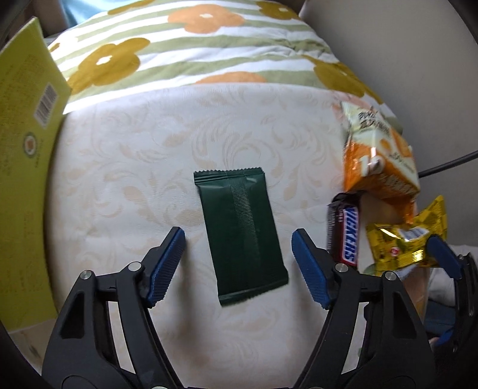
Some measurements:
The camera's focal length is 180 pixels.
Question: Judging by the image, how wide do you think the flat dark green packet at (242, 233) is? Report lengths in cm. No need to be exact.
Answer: Maybe 5cm.

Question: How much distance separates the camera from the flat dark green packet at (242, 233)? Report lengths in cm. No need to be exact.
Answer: The depth is 14cm.

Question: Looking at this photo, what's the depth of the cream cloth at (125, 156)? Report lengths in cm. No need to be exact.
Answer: It's roughly 14cm from the lens.

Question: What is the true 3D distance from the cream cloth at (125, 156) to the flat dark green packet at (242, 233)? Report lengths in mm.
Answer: Roughly 117mm in a straight line.

